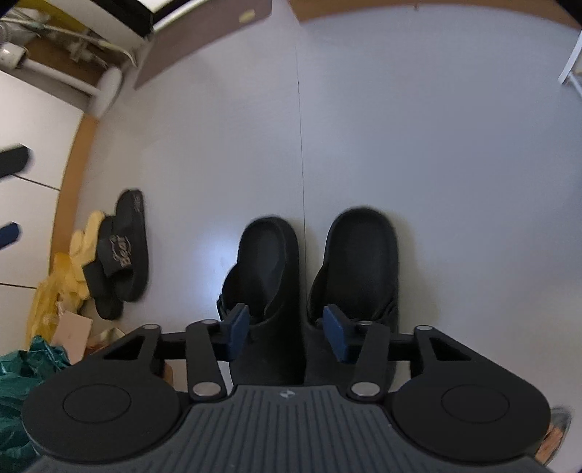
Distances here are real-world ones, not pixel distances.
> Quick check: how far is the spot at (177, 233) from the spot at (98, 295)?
28 cm
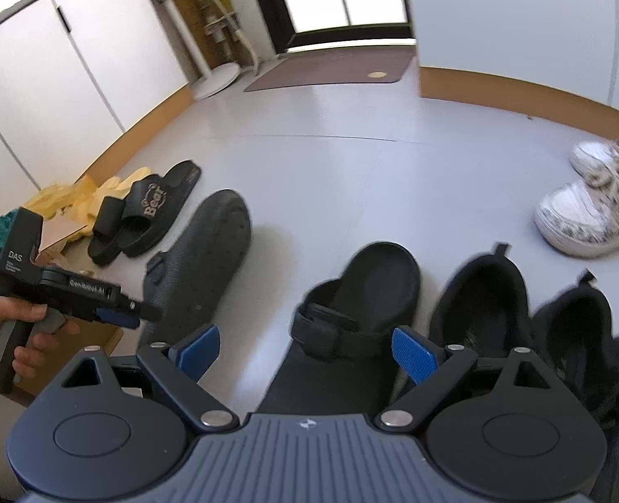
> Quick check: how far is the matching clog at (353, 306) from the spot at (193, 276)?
18 cm
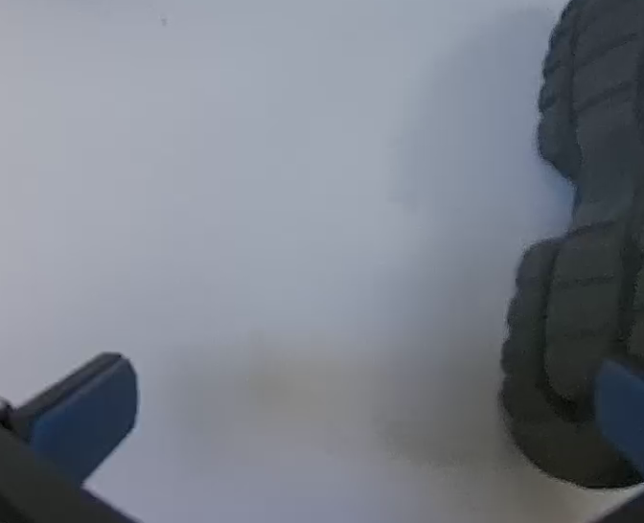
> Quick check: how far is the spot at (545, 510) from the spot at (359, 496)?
8 cm
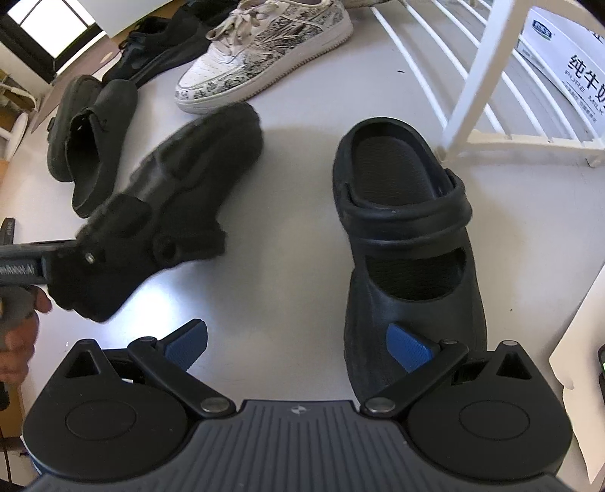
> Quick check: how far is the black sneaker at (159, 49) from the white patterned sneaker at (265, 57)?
26 cm
